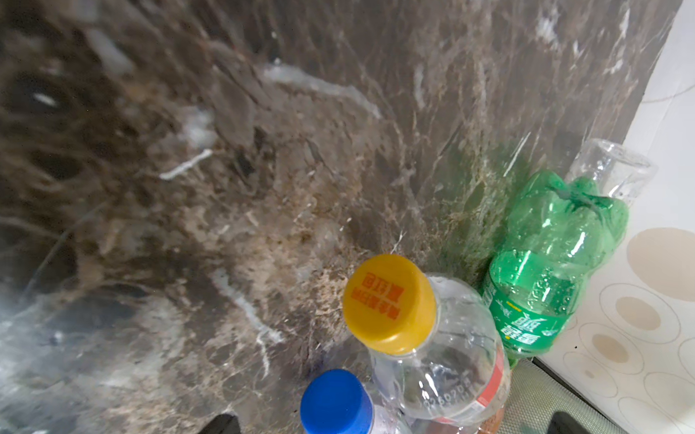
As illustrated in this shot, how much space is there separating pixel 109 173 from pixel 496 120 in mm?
147

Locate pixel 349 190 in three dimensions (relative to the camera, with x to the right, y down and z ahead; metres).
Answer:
(0.001, -0.008, 0.121)

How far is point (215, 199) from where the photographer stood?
95 mm

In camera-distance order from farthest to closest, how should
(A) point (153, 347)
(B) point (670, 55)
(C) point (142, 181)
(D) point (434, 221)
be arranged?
(B) point (670, 55)
(D) point (434, 221)
(A) point (153, 347)
(C) point (142, 181)

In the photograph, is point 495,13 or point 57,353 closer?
point 57,353

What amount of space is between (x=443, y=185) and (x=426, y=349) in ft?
0.232

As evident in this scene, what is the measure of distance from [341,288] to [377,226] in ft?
0.099

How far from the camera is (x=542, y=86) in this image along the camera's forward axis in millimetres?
164

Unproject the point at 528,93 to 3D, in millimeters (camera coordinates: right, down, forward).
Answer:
(91, -57, 160)

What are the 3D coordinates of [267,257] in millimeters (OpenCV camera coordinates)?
(-26, 13, 113)

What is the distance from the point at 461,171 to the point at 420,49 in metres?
0.064

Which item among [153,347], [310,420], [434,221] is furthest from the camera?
[434,221]

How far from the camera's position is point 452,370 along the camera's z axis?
127 millimetres

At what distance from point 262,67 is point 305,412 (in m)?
0.129

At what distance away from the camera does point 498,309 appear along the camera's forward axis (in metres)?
0.209

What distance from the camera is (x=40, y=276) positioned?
0.264 ft

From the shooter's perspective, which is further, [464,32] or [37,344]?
[464,32]

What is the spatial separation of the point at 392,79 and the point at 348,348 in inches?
4.91

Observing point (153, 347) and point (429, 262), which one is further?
point (429, 262)

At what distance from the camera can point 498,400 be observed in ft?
0.516

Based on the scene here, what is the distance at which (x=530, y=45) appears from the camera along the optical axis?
14.3cm

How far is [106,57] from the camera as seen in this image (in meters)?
0.070

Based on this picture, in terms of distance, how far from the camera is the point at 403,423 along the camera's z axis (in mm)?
169
